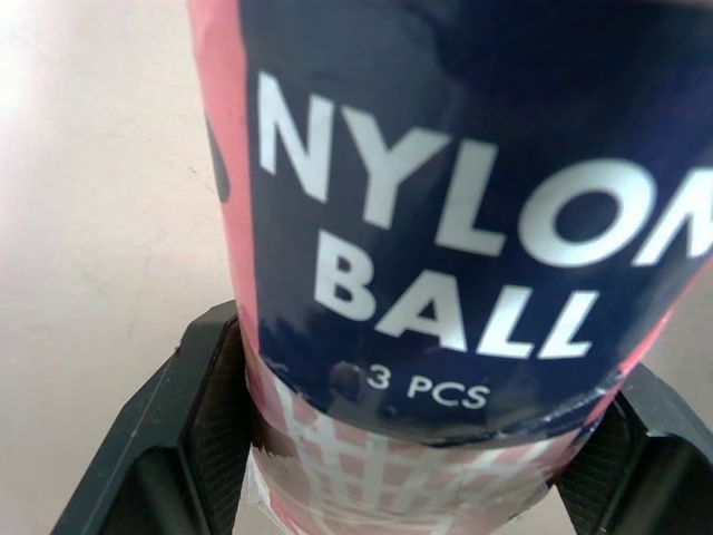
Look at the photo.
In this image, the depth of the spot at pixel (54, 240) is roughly 13.1cm.
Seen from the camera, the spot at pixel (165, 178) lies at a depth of 14.0cm.
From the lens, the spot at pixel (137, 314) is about 12.5cm away.
